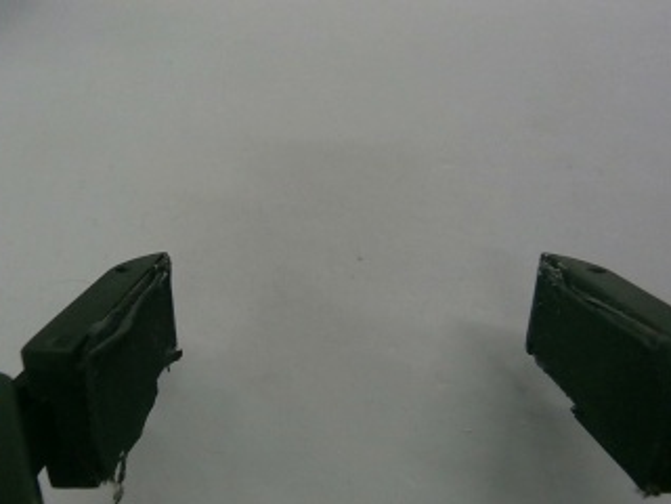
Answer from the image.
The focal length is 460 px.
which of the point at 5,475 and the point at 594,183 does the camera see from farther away The point at 594,183
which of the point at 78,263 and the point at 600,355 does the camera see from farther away The point at 78,263
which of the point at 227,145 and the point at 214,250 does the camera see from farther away The point at 227,145
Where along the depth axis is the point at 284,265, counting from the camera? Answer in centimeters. 13.0 cm
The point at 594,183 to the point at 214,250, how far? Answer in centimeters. 11.6 cm
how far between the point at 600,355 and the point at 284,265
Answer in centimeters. 8.1 cm
